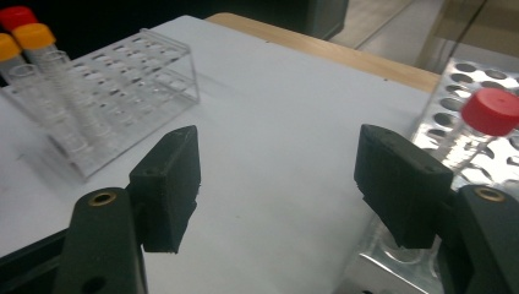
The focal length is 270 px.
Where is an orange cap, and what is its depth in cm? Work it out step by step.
Pixel: (33, 33)
Edge pixels: (33, 23), (33, 48)
Span in the image = 48 − 23 = 25 px
Physical span ≈ 1.9 cm
Depth = focal length × physical span / span in the image = 270 × 1.9 / 25 = 20.5 cm
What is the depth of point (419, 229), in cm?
7.5
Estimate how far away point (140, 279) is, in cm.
4.9
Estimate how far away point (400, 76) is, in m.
0.405
